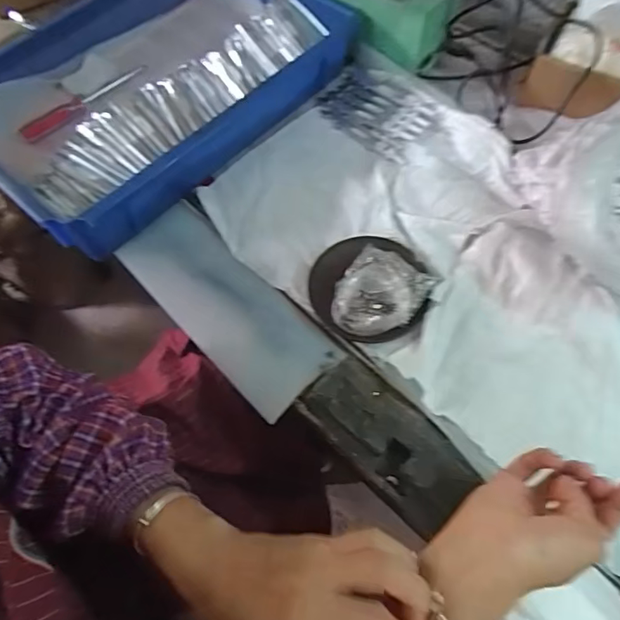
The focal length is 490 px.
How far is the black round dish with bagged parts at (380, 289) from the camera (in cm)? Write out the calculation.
Edges: (308, 283), (436, 283)
Physical size across the view ≈ 12.1 cm
Size in pixels = 436 − 308 = 128 px
Distance = focal length × physical size ÷ size in pixels = 490 × 12.1 ÷ 128 = 46.3 cm
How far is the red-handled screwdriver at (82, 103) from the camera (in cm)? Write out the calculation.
Edges: (22, 137), (144, 68)
Physical size across the view ≈ 17.1 cm
Size in pixels = √((144 − 22)² + (137 − 68)²) = 140 px
Distance = focal length × physical size ÷ size in pixels = 490 × 17.1 ÷ 140 = 59.9 cm
